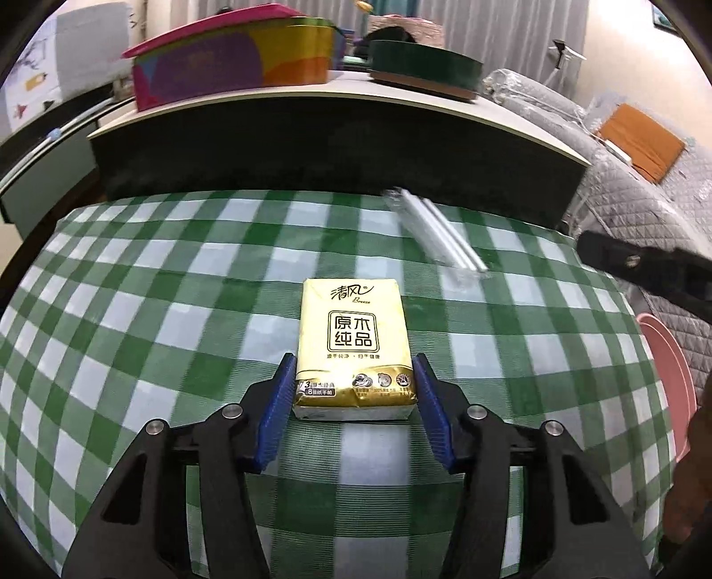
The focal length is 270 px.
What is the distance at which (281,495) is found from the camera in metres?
0.094

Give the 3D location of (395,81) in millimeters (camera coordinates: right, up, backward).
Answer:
(44, 231, -237)

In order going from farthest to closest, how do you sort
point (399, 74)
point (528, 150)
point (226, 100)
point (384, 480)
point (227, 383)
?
1. point (399, 74)
2. point (528, 150)
3. point (226, 100)
4. point (227, 383)
5. point (384, 480)

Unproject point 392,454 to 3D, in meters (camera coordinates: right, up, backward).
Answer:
(0.017, -0.077, -0.112)

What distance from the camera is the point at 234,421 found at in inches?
2.74

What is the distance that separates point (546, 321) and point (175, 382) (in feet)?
0.815

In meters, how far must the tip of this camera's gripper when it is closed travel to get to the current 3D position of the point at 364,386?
0.024

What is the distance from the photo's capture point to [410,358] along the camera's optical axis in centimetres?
11.8

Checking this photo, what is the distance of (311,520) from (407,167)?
26.2 cm

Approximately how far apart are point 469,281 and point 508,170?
0.425 ft

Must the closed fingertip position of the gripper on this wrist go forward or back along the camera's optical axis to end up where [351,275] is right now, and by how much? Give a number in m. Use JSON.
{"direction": "forward", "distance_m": 0.052}

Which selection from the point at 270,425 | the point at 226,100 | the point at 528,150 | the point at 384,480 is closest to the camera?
the point at 270,425

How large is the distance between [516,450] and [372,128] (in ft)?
0.767

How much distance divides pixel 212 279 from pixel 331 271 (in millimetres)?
82

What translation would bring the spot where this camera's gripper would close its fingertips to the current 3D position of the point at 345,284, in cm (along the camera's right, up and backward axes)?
(-0.6, 3.8, -1.3)

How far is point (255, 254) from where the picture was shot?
0.187 meters

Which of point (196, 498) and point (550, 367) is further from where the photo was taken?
point (550, 367)

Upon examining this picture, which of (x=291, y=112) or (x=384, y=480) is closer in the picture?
(x=384, y=480)

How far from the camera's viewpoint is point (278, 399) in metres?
0.088

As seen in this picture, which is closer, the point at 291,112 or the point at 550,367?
the point at 550,367

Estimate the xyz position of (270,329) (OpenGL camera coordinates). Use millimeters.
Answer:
(-49, -22, -151)

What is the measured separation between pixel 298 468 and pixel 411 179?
239mm

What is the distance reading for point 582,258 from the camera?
0.104 meters

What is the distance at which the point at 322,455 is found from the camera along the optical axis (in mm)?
109

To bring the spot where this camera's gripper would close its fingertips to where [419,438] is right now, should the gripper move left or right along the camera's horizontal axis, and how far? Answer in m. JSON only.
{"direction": "right", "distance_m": 0.031}

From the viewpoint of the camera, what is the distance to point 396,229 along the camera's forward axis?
8.57 inches

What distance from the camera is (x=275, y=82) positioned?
0.197 m
